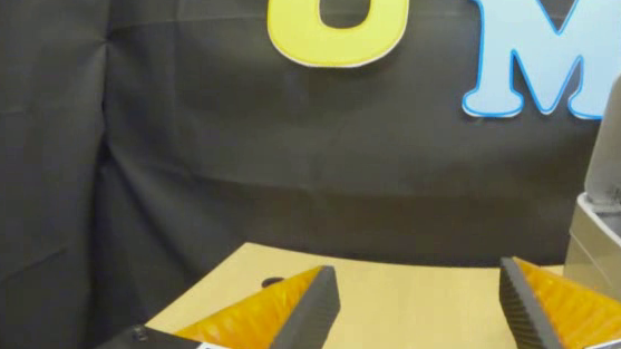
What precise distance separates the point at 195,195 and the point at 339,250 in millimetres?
394

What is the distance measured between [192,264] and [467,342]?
782 mm

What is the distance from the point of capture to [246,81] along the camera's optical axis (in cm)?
76.5

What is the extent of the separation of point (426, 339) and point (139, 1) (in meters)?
1.081

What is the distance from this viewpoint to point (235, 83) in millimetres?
773

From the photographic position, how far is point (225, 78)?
776mm

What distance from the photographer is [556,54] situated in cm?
51.9

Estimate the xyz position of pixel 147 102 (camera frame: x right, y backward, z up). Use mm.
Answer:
(-439, -857, 188)

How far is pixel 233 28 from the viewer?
740 millimetres

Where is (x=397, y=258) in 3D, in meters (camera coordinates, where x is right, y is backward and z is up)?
(0.190, -0.794, -0.225)

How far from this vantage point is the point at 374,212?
2.529 ft

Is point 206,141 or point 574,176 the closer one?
point 574,176

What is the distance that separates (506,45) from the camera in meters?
0.556

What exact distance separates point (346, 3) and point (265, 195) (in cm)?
51.9

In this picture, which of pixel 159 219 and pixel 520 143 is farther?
pixel 159 219

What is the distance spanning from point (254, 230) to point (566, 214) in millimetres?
732

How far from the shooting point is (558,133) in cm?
57.5

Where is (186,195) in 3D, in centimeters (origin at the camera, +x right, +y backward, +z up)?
(-33.2, -91.3, -7.3)

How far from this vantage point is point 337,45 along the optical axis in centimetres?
68.2

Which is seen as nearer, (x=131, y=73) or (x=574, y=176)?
(x=574, y=176)

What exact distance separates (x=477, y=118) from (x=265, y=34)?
49.7cm
